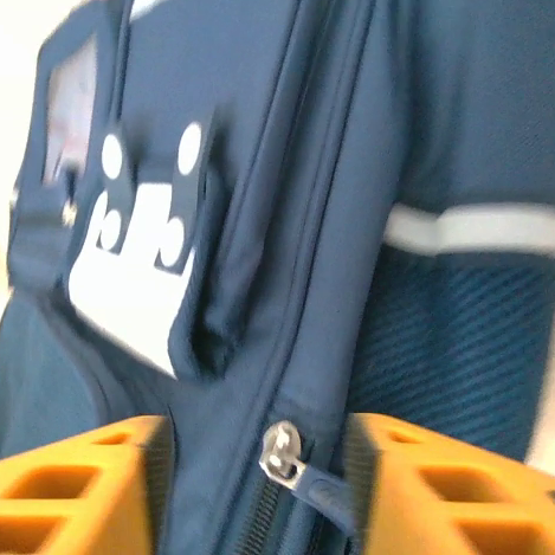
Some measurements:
Query: For alignment with the student bag @ (449, 107), is a rightward move of the end effector required? Reply YES or NO.
Result: YES
Query: Forward gap along the gripper's axis between gripper tips and the student bag @ (449, 107)? Tell me briefly.
Result: Roughly 0.076 m ahead of the tips.
Query: Determine, in the wrist camera frame, whether the TCP must shift up or down to point straight at the student bag @ (449, 107). Answer in a sentence.
Result: Go up to aim at the student bag @ (449, 107).
